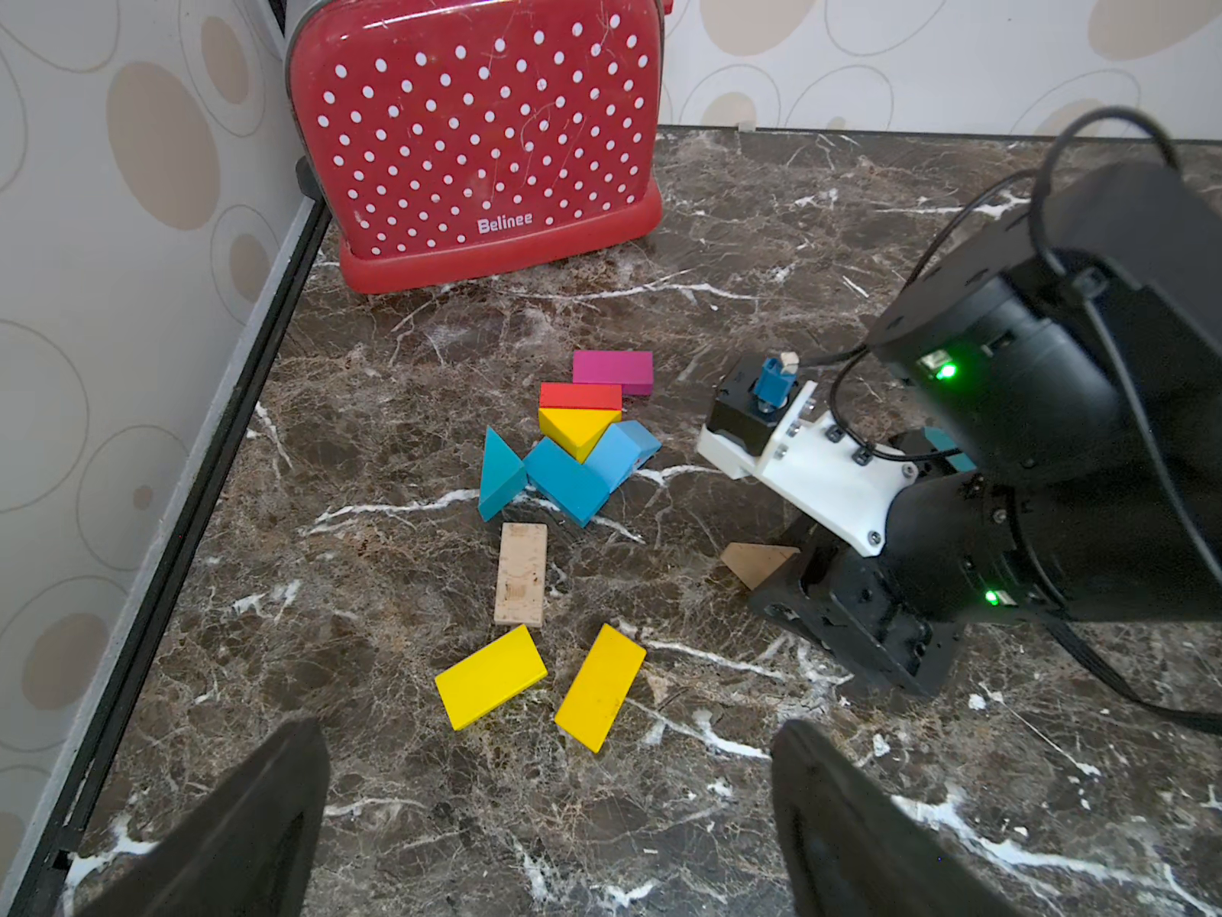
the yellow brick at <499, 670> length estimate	60 millimetres
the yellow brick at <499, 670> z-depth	300 millimetres
